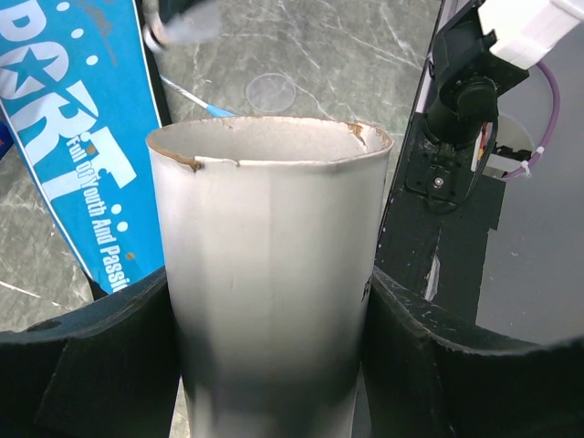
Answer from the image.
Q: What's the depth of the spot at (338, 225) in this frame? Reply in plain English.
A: The range from the camera to the spot at (338, 225) is 8 cm.
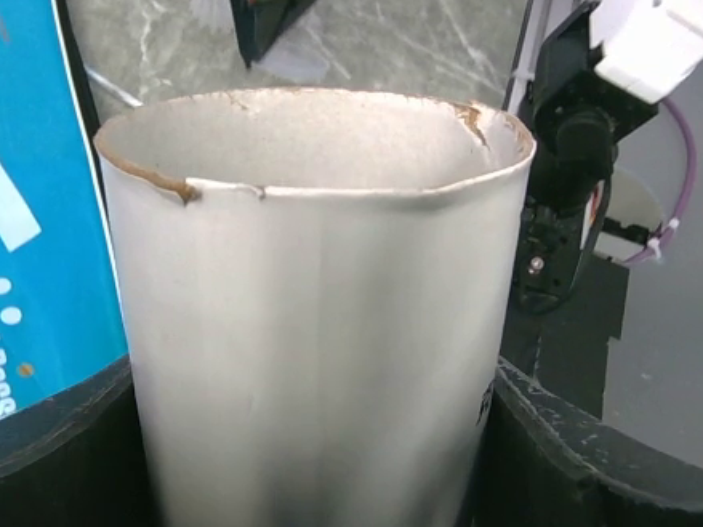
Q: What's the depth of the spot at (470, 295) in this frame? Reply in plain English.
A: The range from the camera to the spot at (470, 295) is 8 cm.
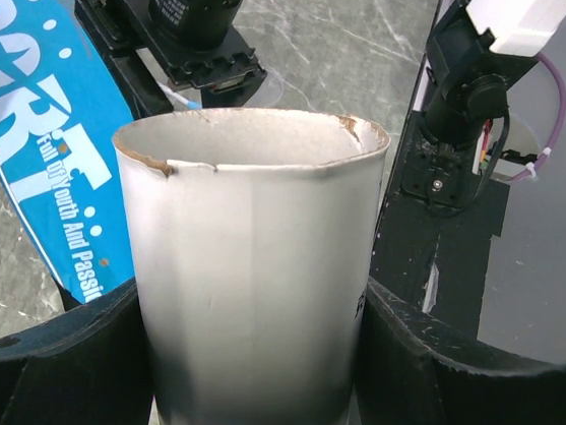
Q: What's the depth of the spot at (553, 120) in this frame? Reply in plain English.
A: The range from the camera to the spot at (553, 120) is 48 cm.
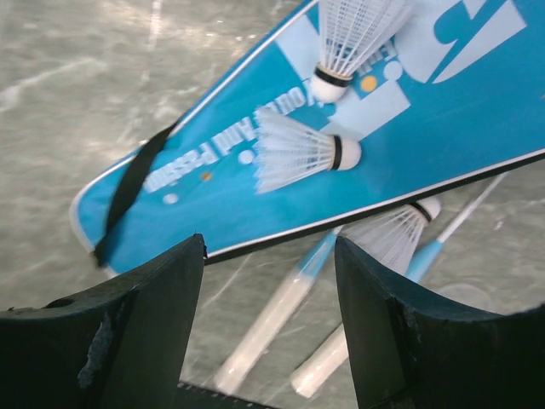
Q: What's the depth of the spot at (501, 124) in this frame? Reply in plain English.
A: The range from the camera to the spot at (501, 124) is 24 cm.
